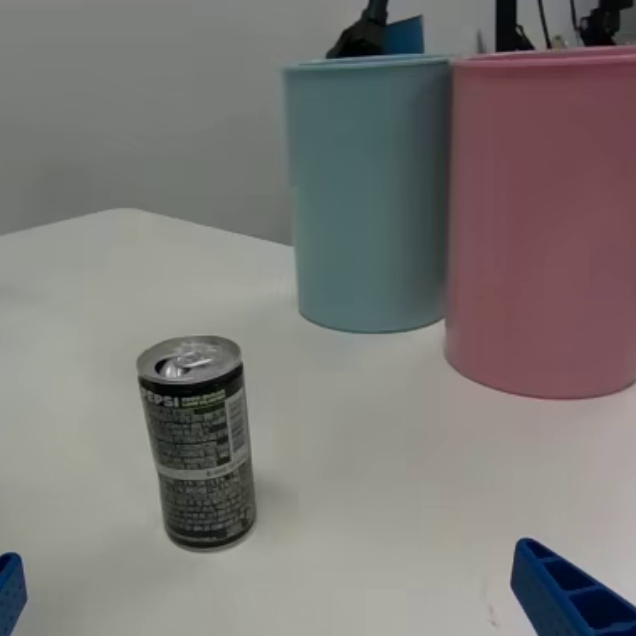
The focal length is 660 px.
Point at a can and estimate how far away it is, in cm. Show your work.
Location: (197, 440)
Endpoints: (186, 336), (210, 550)
Apparent span = sqrt((210 - 186)**2 + (550 - 336)**2) = 215 px
True span ~ 11.3 cm
Depth = focal length * true span / apparent span = 660 * 11.3 / 215 = 34.7 cm
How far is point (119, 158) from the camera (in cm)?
165.4
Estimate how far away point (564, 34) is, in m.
2.796
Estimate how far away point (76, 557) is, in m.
0.352
